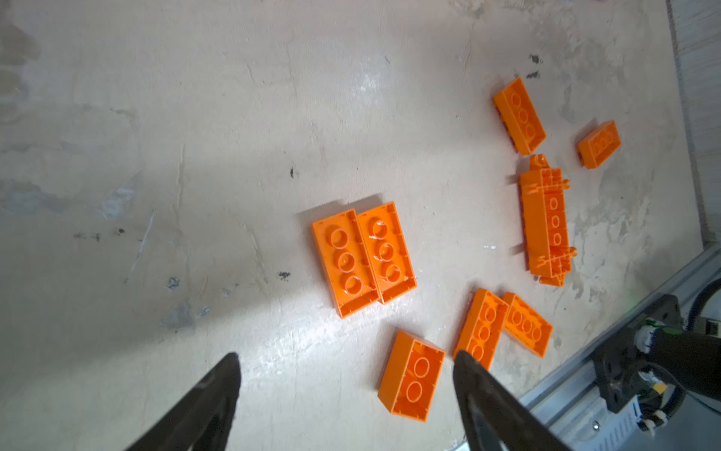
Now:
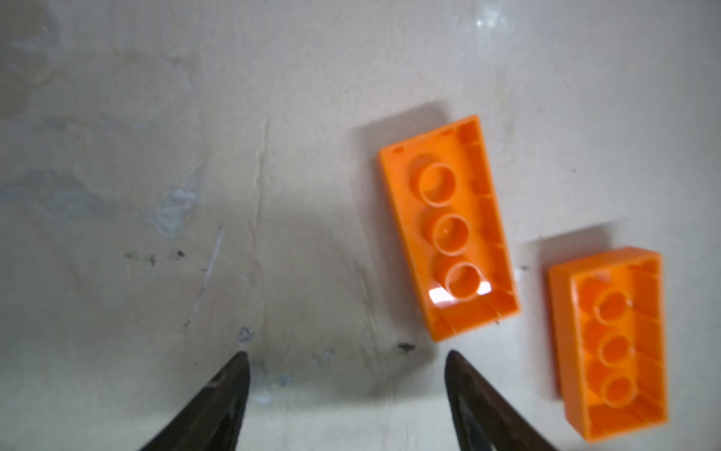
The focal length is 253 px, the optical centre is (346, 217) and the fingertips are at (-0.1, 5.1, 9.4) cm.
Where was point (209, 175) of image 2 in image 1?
[144, 178]
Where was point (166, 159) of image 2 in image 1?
[111, 169]
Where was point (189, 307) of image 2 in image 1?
[128, 268]
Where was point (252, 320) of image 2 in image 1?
[178, 271]
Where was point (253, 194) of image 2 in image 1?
[176, 188]
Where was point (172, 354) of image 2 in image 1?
[114, 301]
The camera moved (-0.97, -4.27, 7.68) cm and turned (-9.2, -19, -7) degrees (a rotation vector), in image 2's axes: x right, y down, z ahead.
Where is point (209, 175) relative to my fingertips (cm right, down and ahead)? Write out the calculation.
Match in image 1: (144, 178)
Lens distortion: small
Corrected for the turn = (144, 178) rotated by (9.2, 19, 7) degrees = (258, 129)
Disparity in x = 258 − 209 = 49 px
Pixels from centre = 258 − 346 = -88 px
Depth = (focal length × move right − pixels from centre × move ahead) / disparity = (253 × (-0.97) − (-88) × 7.68) / 49 = (-245.41 − (-675.84)) / 49 = 430.43 / 49 = 8.8 cm
Right of the camera ≈ -4.8 cm
Down from the camera ≈ -1.3 cm
From the fingertips = (right, down, depth) − fingertips = (-4.8, -1.3, 8.8) − (-0.1, 5.1, 9.4) = (-4.7, -6.4, -0.6) cm
If I closed now, would that point be between the fingertips? no
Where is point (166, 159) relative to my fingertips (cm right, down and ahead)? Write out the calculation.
Match in image 1: (111, 169)
Lens distortion: small
Corrected for the turn = (111, 169) rotated by (9.2, 19, 7) degrees = (235, 120)
Disparity in x = 235 − 166 = 69 px
Pixels from centre = 235 − 346 = -111 px
Depth = (focal length × move right − pixels from centre × move ahead) / disparity = (253 × (-0.97) − (-111) × 7.68) / 69 = (-245.41 − (-852.48)) / 69 = 607.07 / 69 = 8.8 cm
Right of the camera = (x − centre x) × depth / focal length = (166 − 346) × 8.8 / 253 = -6.3 cm
Down from the camera = (y − centre y) × depth / focal length = (159 − 217) × 8.8 / 253 = -2.0 cm
From the fingertips = (right, down, depth) − fingertips = (-6.3, -2.0, 8.8) − (-0.1, 5.1, 9.4) = (-6.2, -7.1, -0.6) cm
If I closed now, would that point be between the fingertips? no
